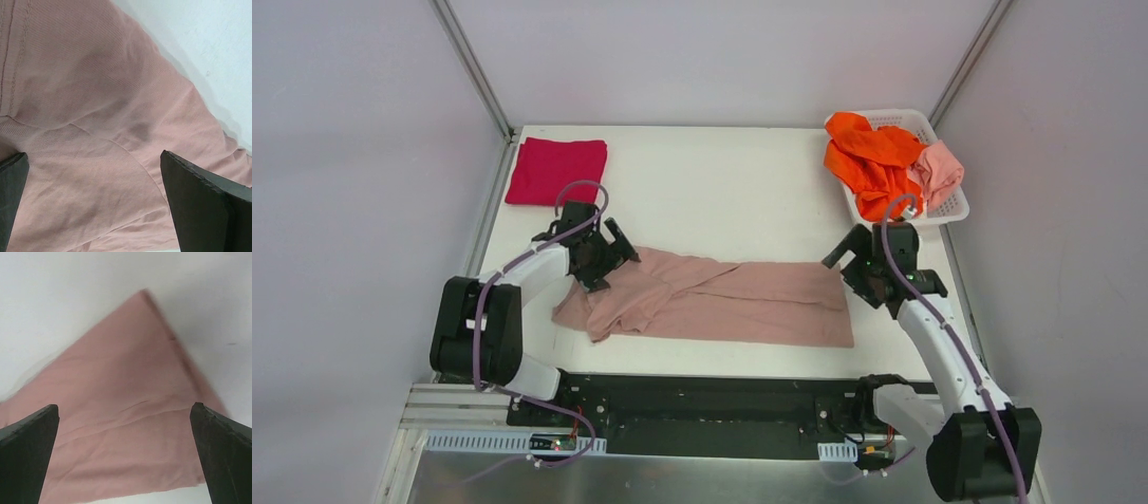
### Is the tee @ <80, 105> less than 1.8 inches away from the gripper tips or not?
yes

